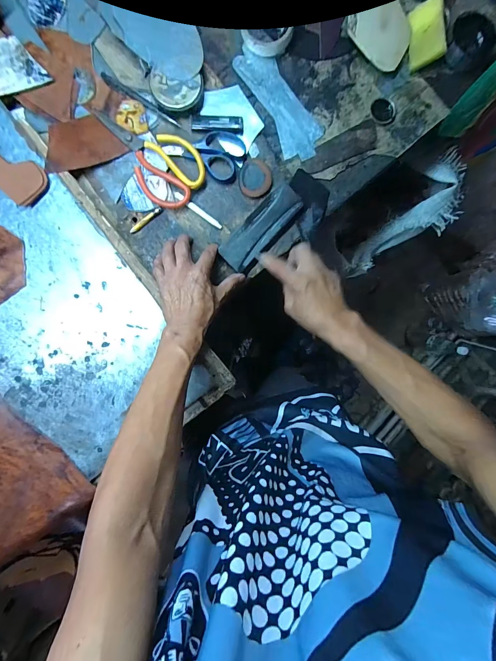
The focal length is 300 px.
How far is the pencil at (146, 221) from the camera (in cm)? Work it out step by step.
Opposite edges: (130, 233), (160, 208)
Real size across the line of sight: about 6.1 cm
Size in the image = sqrt((160 - 130)^2 + (233 - 208)^2) = 39 px
Depth = focal length * real size / size in the image = 300 * 6.1 / 39 = 46.9 cm
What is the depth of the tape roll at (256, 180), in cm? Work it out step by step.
Opposite edges: (255, 158), (255, 199)
Real size across the line of sight: about 6.4 cm
Size in the image = 199 - 158 = 41 px
Depth = focal length * real size / size in the image = 300 * 6.4 / 41 = 46.8 cm
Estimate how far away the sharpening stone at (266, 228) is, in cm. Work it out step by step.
Opposite edges: (295, 192), (228, 265)
Real size across the line of sight: about 15.6 cm
Size in the image = sqrt((295 - 228)^2 + (265 - 192)^2) = 99 px
Depth = focal length * real size / size in the image = 300 * 15.6 / 99 = 47.3 cm
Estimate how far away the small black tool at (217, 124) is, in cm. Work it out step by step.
Opposite edges: (191, 122), (243, 125)
Real size across the line of sight: about 8.0 cm
Size in the image = sqrt((243 - 191)^2 + (125 - 122)^2) = 52 px
Depth = focal length * real size / size in the image = 300 * 8.0 / 52 = 46.2 cm
